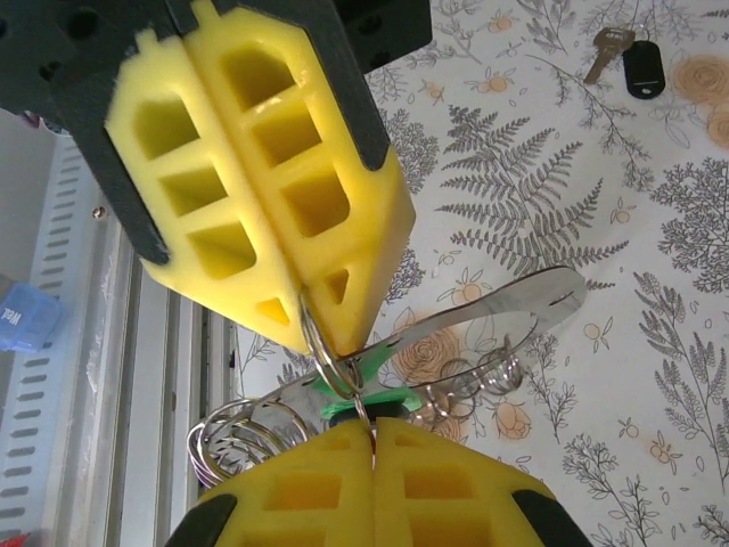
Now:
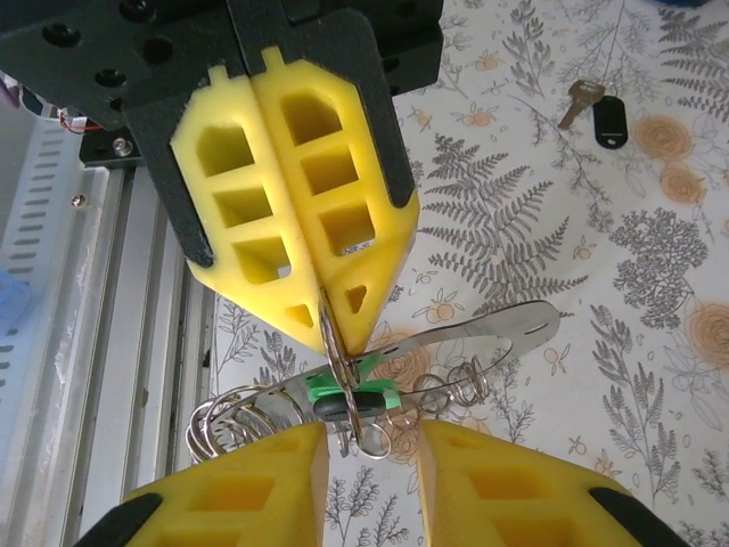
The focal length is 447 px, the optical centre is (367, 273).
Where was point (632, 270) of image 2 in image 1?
[680, 230]
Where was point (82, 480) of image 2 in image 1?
[119, 485]
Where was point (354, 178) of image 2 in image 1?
[317, 140]
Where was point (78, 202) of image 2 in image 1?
[98, 213]
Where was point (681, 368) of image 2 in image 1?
out of view
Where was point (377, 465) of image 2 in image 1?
hidden
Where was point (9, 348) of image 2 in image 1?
[45, 360]
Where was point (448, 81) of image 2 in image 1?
[459, 48]
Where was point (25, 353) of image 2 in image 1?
[60, 365]
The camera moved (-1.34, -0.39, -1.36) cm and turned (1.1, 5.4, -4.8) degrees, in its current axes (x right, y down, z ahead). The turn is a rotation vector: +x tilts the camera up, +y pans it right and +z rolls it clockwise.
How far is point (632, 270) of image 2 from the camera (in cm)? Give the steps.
Match in image 1: (680, 230)
Lens distortion: small
Corrected for the turn = (680, 230) rotated by (-1.1, -5.4, 4.8) degrees = (623, 264)
Shift in x = 623 − 632 = -9 px, too small to triangulate
Estimated depth ≈ 28.1 cm
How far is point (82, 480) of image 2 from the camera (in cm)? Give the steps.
Match in image 1: (119, 485)
Lens distortion: small
Corrected for the turn = (119, 485) rotated by (-1.1, -5.4, 4.8) degrees = (39, 484)
Shift in x = 39 − 82 = -43 px
Pixels from centre = 39 − 367 = -328 px
Depth = (focal length × move right − pixels from centre × move ahead) ÷ shift = (447 × (-1.34) − (-328) × (-1.36)) ÷ (-43) = (-598.98 − 446.08) ÷ (-43) = -1045.06 ÷ (-43) = 24.3 cm
